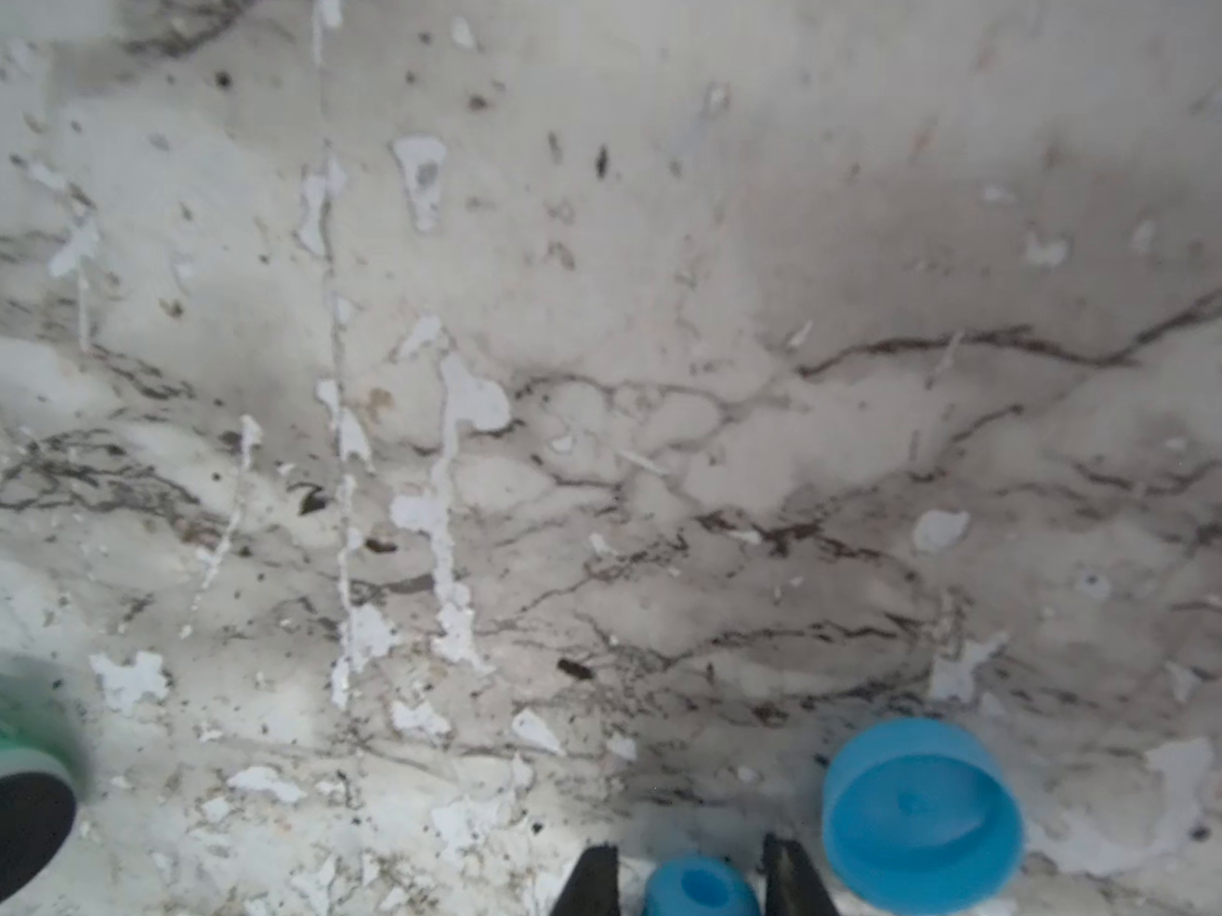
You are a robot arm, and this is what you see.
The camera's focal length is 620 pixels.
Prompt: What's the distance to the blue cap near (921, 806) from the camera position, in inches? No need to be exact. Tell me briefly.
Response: The blue cap near (921, 806) has a depth from the camera of 4 inches.

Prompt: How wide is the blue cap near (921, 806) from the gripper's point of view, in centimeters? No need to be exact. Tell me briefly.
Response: A gripper closing on the blue cap near (921, 806) needs an opening of about 3 centimeters.

